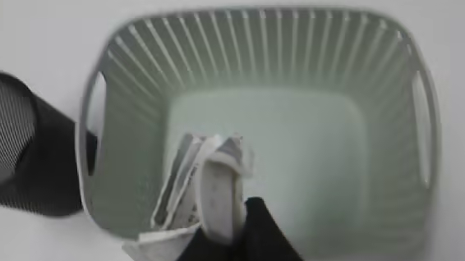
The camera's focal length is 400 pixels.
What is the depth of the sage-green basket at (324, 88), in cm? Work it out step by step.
True size ≈ 25.6 cm
Edges: (77, 131), (437, 131)
Apparent size = 437 − 77 = 360 px
Distance = focal length × true size ÷ apparent size = 400 × 25.6 ÷ 360 = 28.4 cm
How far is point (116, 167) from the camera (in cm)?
26.5
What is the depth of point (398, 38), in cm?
24.8
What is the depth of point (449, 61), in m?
0.318
